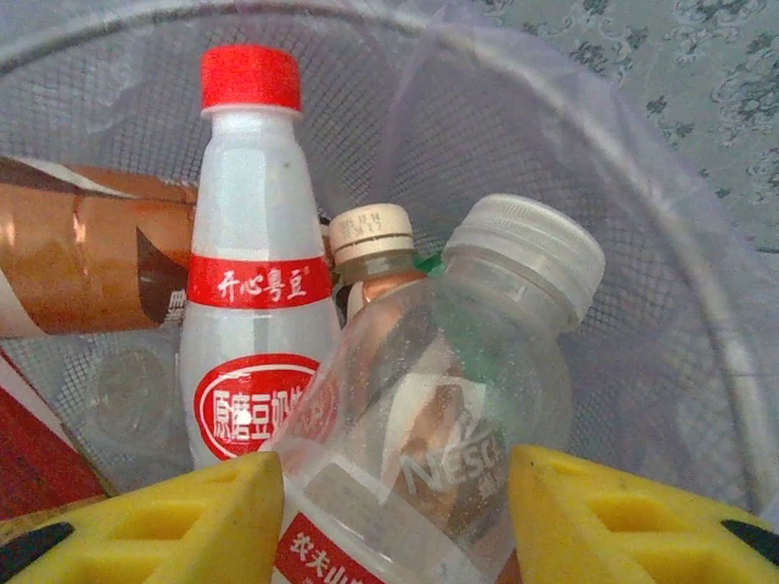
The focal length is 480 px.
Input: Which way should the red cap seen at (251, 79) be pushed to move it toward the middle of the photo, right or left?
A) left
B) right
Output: B)
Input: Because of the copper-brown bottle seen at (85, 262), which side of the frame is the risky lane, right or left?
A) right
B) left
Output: B)
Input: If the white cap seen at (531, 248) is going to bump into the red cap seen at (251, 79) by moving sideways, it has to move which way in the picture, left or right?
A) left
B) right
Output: A)
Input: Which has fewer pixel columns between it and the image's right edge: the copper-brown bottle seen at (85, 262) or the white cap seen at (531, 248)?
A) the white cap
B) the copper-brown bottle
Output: A)
